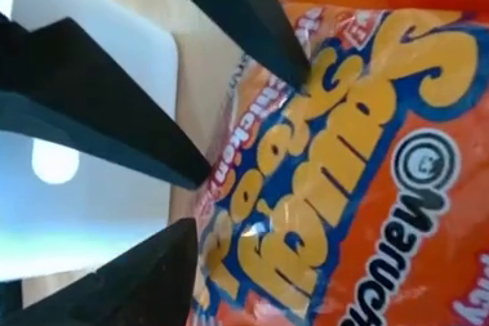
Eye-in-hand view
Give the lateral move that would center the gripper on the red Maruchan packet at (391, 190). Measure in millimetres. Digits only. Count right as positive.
+11

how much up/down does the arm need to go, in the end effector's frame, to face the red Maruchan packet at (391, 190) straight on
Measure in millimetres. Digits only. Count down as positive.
-25

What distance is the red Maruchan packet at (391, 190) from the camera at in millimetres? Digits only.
76

